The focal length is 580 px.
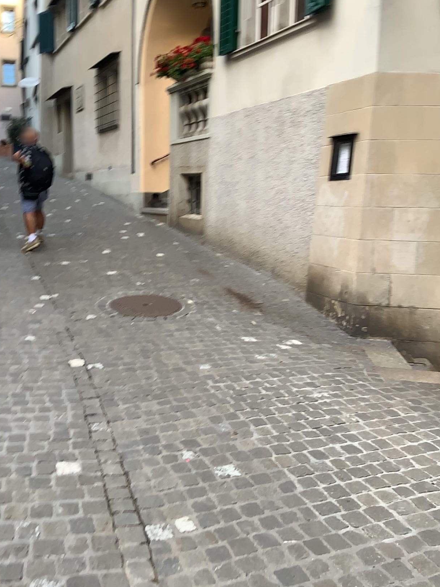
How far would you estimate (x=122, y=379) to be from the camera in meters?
3.81

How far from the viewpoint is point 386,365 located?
4422 millimetres

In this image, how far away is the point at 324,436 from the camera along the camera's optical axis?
10.3 feet

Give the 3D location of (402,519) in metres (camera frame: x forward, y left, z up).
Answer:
(2.38, -0.74, -0.91)

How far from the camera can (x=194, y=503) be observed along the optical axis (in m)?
2.48

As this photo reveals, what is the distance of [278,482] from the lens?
2.65m

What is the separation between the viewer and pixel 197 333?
4862 millimetres

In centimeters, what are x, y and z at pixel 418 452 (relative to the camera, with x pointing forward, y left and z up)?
(295, -100, -79)

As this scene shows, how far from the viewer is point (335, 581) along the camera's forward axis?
2032 millimetres

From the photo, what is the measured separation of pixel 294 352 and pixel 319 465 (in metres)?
1.83

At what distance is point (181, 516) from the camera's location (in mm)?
2380

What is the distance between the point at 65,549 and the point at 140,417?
1177 millimetres

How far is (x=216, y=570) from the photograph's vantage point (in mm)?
2079

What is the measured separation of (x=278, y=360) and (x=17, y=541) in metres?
2.55

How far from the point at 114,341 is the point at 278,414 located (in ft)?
5.46

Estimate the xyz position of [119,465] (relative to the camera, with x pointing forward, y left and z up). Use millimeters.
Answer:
(2750, 475, -811)
